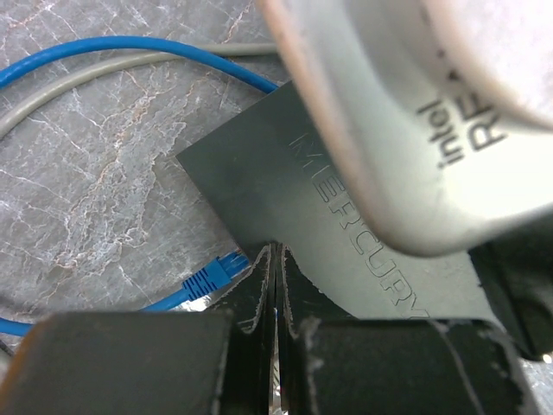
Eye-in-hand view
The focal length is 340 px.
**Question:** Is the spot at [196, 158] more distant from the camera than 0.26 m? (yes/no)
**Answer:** no

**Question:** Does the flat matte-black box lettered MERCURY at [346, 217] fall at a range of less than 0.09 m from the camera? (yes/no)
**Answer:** no

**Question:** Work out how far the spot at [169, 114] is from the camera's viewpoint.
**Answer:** 0.179 m

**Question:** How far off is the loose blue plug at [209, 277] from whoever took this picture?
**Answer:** 0.166 m

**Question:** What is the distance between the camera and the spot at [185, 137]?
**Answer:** 0.180 m

